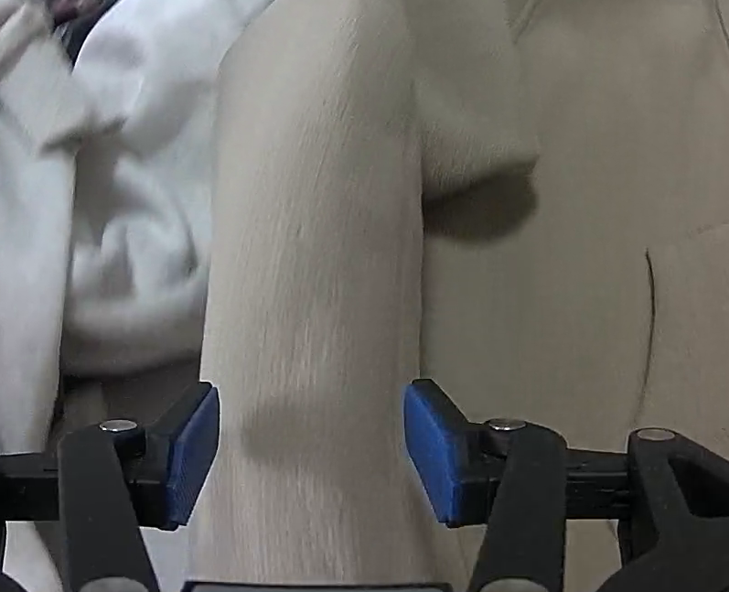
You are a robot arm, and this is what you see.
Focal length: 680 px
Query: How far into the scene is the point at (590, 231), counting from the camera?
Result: Roughly 0.276 m.
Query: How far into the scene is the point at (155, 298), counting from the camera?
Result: Roughly 0.267 m.
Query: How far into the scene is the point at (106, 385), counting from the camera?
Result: Roughly 0.283 m.
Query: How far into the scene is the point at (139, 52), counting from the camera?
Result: Roughly 0.328 m.
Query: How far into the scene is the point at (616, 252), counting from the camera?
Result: Roughly 0.274 m.
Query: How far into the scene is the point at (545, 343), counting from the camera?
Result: Roughly 0.261 m.
